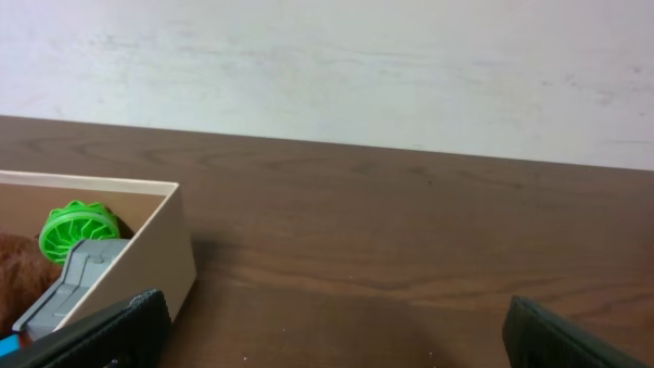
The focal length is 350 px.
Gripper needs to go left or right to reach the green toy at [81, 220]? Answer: left
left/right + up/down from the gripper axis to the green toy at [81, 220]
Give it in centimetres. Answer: left by 18.8; down by 5.7
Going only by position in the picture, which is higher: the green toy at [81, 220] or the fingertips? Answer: the green toy at [81, 220]
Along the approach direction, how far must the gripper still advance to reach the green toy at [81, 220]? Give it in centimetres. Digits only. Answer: 15.6
